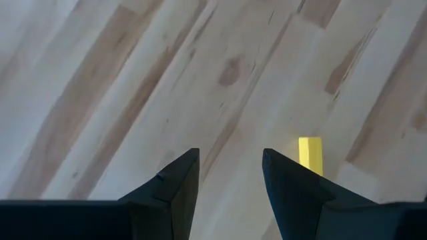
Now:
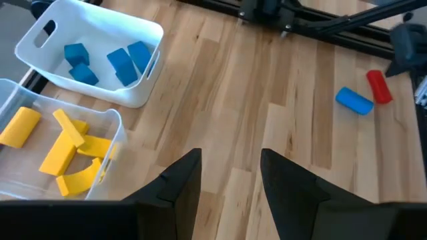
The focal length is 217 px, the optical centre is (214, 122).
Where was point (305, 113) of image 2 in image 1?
out of view
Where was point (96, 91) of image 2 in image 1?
out of view
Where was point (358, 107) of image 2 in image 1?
out of view
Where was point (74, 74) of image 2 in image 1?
out of view
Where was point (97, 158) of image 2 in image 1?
out of view
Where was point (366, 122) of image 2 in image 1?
out of view
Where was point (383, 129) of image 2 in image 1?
out of view
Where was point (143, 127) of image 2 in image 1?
out of view
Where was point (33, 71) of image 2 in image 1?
out of view
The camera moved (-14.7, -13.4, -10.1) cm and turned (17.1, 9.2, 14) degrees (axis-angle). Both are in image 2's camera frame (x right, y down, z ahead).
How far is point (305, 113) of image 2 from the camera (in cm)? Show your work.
Match in image 1: out of view, so can't triangulate
Depth by eye ≈ 42.4 cm
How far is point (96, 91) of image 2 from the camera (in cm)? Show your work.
Match in image 1: out of view, so can't triangulate
Depth by eye ≈ 34.7 cm
